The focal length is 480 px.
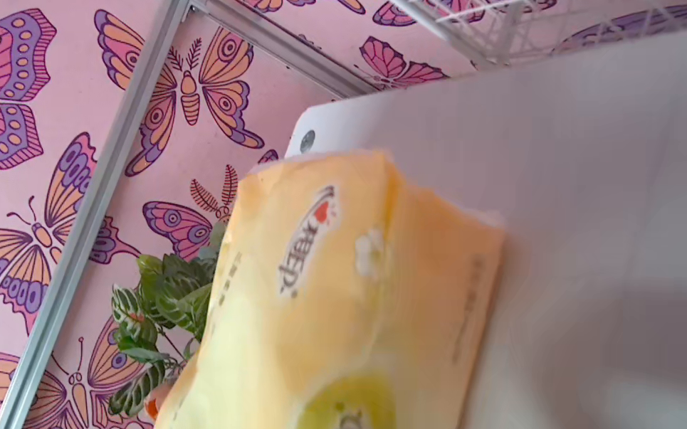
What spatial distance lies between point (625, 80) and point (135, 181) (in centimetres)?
61.1

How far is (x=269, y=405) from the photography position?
0.355ft

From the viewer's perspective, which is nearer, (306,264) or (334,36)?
(306,264)

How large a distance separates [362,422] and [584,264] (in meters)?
0.06

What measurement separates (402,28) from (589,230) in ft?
1.67

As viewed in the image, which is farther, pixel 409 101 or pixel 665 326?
pixel 409 101

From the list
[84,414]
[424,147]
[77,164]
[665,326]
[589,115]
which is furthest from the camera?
[84,414]

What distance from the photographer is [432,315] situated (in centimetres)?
11.4

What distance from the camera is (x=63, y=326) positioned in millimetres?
595

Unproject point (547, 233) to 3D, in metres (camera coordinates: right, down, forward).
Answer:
(0.050, 0.004, 0.130)

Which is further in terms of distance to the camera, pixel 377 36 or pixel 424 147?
pixel 377 36

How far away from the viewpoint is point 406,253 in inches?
4.35

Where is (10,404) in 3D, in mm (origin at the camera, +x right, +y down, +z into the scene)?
(-418, 223, 552)

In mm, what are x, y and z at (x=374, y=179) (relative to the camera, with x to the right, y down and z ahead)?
(6, -8, 113)

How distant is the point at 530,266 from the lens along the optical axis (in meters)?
0.13

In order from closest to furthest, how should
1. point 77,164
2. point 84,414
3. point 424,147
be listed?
point 424,147 → point 77,164 → point 84,414

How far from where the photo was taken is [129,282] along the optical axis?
0.64m

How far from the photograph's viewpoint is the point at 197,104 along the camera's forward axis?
0.66 m

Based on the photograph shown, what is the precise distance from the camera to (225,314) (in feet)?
0.45

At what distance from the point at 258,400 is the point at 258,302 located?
23 millimetres

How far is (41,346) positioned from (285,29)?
0.52 m

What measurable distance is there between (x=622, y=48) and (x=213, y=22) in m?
0.62

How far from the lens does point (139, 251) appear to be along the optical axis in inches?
25.11
